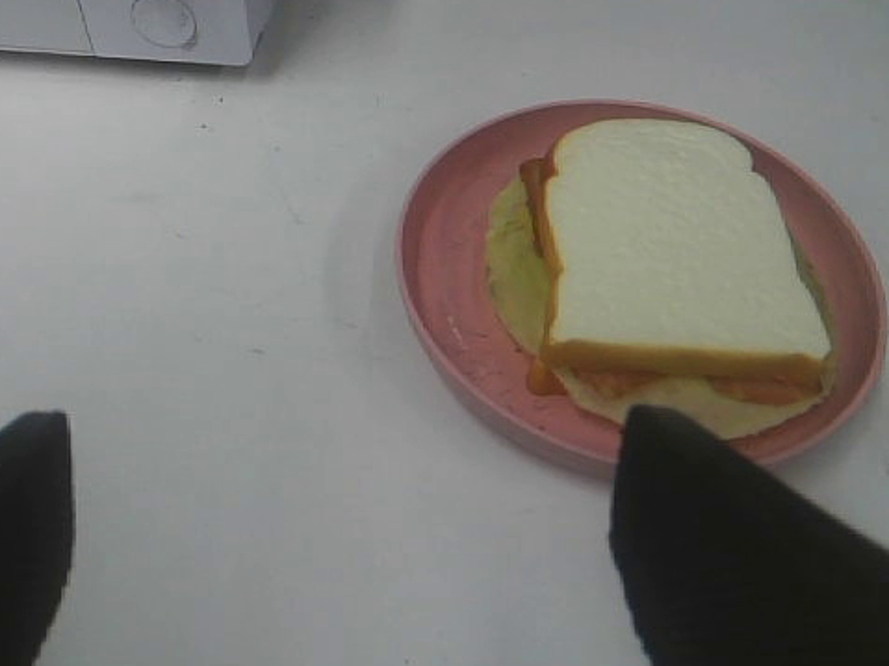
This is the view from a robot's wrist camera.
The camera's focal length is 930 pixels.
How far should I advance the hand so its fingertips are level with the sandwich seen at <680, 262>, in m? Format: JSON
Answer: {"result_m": 0.251}
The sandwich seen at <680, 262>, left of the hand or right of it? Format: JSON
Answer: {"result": "right"}
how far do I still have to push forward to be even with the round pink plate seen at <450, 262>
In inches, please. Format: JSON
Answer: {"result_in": 12.1}
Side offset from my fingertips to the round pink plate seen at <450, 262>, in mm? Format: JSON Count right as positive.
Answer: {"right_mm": 58}
